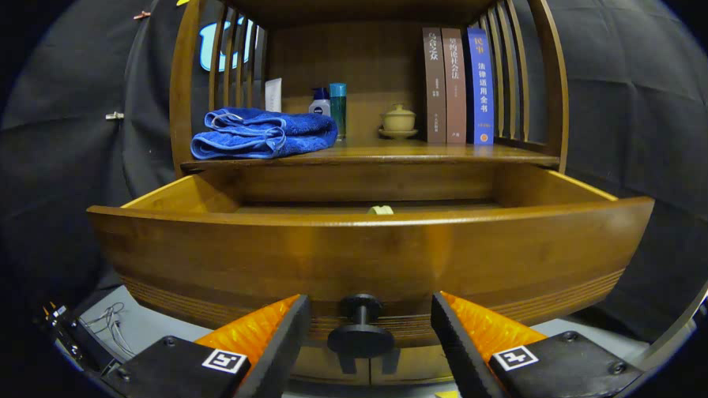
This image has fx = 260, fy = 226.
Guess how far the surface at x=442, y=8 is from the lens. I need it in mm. ~406 mm
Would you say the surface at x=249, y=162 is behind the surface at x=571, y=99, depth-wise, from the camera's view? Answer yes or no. No
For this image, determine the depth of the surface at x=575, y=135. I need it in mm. ~641 mm
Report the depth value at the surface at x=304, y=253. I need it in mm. ~140 mm
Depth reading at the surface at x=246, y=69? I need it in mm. ~488 mm
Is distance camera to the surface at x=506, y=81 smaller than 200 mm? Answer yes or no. No
